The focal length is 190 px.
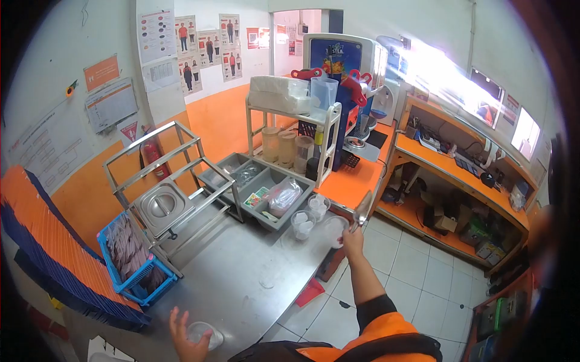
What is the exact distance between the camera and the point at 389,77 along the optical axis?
1219 millimetres

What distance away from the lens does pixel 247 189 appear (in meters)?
0.831

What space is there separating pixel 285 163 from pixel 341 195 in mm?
326

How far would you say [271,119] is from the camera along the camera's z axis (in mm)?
2723

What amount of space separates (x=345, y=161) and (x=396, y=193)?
1.054m

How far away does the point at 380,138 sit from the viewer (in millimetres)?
1277

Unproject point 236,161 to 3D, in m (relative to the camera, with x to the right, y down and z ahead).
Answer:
(-0.229, -0.103, 0.993)

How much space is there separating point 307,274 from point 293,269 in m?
0.051

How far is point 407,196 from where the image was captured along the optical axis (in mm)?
1656

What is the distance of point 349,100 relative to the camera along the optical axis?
70.1 cm

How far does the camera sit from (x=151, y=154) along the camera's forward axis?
51.29 inches

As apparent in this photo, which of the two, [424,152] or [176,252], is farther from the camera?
[424,152]

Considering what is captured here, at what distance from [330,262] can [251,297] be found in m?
0.718

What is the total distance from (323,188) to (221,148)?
5.719 ft

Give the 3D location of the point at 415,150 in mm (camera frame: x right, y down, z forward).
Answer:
(1005, -214, 1071)

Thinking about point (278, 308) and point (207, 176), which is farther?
point (207, 176)

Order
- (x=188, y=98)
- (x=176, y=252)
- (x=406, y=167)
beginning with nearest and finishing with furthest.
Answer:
(x=176, y=252), (x=188, y=98), (x=406, y=167)

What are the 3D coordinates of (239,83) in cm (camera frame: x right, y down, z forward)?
(-45.0, -112.4, 192.6)

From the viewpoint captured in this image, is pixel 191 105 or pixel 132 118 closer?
pixel 132 118

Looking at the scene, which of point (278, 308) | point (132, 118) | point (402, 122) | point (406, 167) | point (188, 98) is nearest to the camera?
point (278, 308)

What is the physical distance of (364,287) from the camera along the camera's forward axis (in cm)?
39.0

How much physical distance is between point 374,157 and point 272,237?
0.606 m

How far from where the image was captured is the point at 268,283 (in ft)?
1.837
